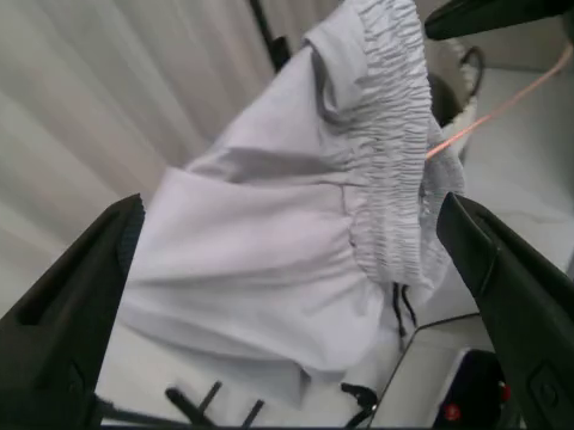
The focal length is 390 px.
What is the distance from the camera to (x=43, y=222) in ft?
3.727

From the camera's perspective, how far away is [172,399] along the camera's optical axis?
1152mm

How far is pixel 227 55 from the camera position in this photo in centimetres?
150.1

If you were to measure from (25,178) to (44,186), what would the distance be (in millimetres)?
62

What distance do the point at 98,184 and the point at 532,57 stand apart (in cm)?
159.0

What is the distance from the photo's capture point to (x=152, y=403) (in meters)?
1.201

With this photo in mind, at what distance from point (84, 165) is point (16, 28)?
1.349 feet

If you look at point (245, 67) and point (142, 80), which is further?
point (245, 67)

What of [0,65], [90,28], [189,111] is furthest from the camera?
[189,111]

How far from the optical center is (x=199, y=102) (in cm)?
145.7

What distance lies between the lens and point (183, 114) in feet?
4.590

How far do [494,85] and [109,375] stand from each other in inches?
68.59

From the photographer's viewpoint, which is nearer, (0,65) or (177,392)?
(0,65)

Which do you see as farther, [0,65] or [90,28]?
[90,28]

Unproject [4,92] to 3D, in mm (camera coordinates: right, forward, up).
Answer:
(-719, 936, 313)

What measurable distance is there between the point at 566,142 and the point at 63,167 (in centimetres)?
158.8

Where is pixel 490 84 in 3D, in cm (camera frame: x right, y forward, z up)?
(76.9, 151.6, 49.5)

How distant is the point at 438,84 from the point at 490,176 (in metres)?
0.371

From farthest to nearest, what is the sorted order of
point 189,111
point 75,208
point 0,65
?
point 189,111 > point 75,208 > point 0,65

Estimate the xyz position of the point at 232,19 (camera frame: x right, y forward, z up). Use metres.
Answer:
(-0.201, 1.433, 0.727)

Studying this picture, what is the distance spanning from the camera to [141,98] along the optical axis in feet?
4.111

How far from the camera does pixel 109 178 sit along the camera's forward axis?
1.268m

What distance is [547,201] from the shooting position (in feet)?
4.022
